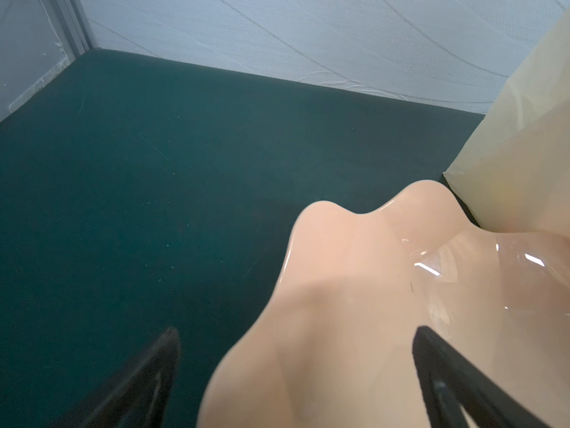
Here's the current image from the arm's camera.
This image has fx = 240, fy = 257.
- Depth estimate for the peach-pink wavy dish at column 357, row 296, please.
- 6.2 in
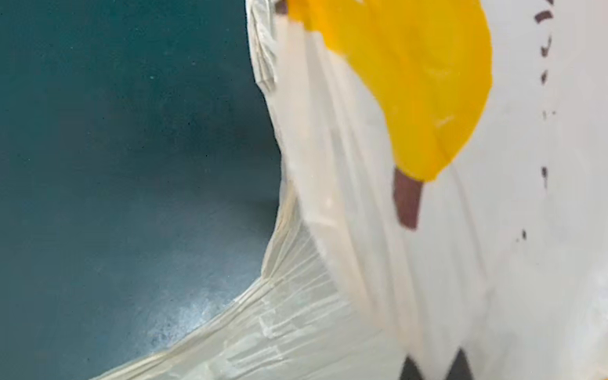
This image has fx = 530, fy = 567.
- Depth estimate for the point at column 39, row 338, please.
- 13.3 in
